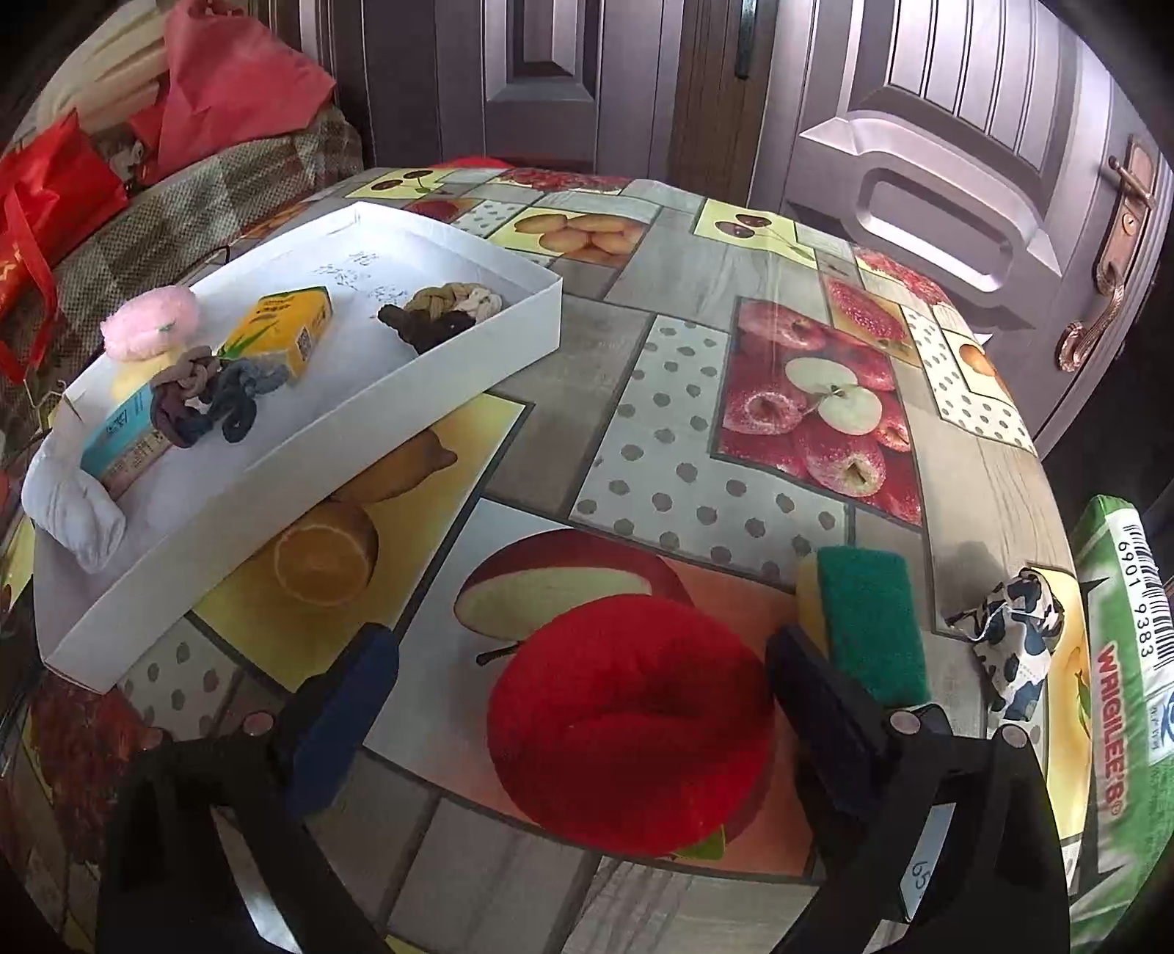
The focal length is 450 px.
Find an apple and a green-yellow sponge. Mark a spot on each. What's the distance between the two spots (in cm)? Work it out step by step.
Apple: at (556, 571), depth ≈ 16.0 cm
Green-yellow sponge: at (874, 637), depth ≈ 11.9 cm
Offset across the image ≈ 10.5 cm
Depth offset = 16.0 - 11.9 = 4.1 cm
Straight-line distance = sqrt(offset across the image^2 + depth offset^2) = sqrt(10.5^2 + 4.1^2) = 11.3 cm
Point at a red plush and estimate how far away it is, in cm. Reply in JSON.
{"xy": [633, 713], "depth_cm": 9.4}
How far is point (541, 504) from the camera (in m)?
0.18
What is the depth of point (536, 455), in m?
0.19
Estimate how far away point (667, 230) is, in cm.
35.3
